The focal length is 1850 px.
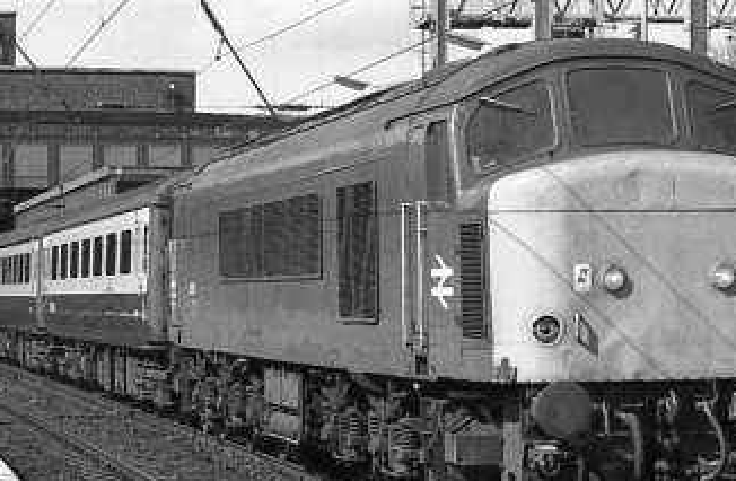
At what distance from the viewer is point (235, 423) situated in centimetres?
2139

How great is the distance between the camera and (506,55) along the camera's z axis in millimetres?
13156

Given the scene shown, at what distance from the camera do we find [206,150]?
7167 centimetres

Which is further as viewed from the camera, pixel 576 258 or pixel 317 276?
pixel 317 276

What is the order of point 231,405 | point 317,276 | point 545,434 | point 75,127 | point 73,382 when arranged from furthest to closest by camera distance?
1. point 75,127
2. point 73,382
3. point 231,405
4. point 317,276
5. point 545,434

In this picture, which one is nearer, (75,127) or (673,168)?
(673,168)

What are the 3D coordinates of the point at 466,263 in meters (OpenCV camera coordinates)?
(0.67, 0.15, 12.65)

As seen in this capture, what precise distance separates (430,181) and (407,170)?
0.49m

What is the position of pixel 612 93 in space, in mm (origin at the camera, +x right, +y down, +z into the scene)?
(1717, -1028, 12968)

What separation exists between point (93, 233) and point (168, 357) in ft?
17.8

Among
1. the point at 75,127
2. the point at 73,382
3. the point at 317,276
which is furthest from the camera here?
the point at 75,127

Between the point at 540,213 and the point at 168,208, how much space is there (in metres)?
12.6

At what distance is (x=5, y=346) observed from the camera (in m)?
46.6

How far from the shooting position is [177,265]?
76.7ft

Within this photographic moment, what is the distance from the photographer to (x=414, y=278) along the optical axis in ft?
44.2

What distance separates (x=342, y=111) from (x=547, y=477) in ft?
18.6

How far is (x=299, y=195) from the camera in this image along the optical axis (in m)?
17.0

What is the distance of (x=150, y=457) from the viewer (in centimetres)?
2131

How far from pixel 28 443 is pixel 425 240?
11677 mm

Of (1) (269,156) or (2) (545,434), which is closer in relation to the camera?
(2) (545,434)

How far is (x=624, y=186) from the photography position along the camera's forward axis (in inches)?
486

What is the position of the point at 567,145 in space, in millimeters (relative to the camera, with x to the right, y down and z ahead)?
(1378, -653, 12754)

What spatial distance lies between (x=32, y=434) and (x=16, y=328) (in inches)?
672
